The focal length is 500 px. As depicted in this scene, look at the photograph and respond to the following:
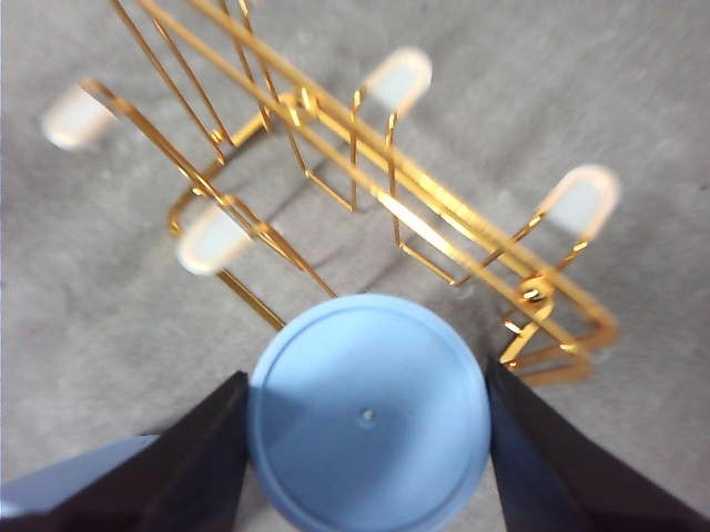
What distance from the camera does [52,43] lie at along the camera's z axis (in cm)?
38.2

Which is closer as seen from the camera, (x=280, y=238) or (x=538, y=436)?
(x=538, y=436)

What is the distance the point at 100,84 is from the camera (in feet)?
1.200

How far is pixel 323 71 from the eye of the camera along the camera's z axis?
35.5 cm

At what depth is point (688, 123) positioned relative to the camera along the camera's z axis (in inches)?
12.71

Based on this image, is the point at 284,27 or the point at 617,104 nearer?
the point at 617,104

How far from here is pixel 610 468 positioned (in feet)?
0.254

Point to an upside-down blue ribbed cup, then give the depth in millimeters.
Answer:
(368, 426), 108 millimeters

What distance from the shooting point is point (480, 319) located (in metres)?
0.302

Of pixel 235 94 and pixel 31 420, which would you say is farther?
pixel 235 94

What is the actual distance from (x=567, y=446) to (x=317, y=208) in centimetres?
26.3

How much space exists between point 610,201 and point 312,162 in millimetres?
213

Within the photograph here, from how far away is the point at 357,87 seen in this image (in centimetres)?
35.0

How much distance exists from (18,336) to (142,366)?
88 mm

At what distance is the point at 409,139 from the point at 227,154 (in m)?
0.125

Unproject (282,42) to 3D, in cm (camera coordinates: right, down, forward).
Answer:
(-5.9, -16.1, 36.4)

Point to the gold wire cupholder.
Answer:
[444,204]

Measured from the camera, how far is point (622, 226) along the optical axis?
12.17 inches

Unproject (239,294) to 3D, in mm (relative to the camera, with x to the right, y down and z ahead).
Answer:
(-80, 19, 319)
